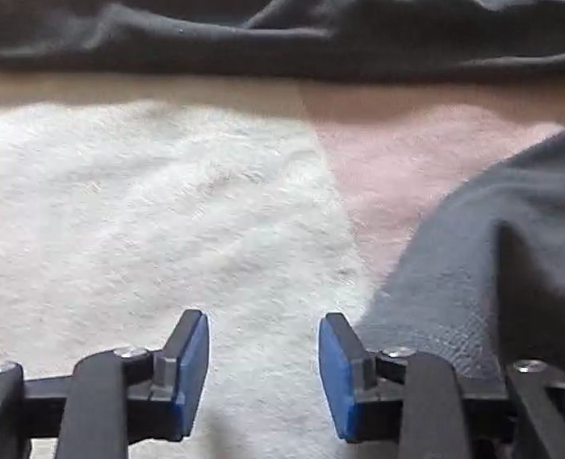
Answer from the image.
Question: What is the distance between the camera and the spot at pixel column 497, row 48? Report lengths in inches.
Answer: around 10.5 in

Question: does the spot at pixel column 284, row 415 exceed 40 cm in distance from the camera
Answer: no

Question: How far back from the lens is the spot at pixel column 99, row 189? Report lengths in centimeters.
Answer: around 21.1 cm

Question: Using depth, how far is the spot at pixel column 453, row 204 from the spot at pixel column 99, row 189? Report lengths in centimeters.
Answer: around 12.7 cm

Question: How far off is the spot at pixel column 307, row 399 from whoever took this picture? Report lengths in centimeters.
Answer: around 17.5 cm

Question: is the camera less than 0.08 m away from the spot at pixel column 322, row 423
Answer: no

